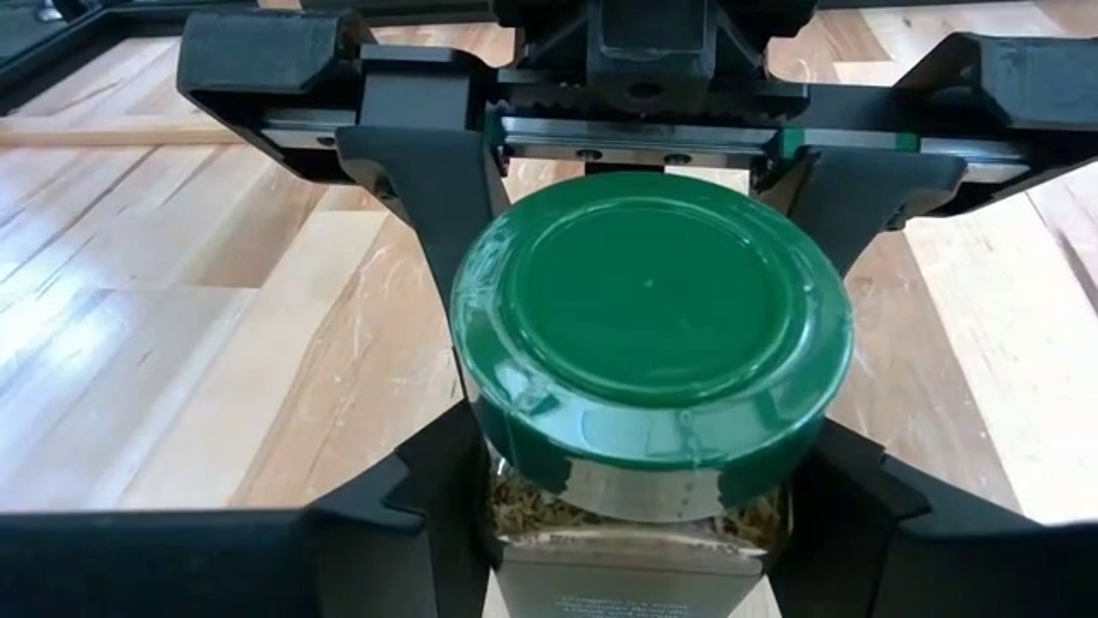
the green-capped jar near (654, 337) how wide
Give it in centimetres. 4.6 centimetres.
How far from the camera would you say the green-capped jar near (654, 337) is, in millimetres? 63 millimetres.
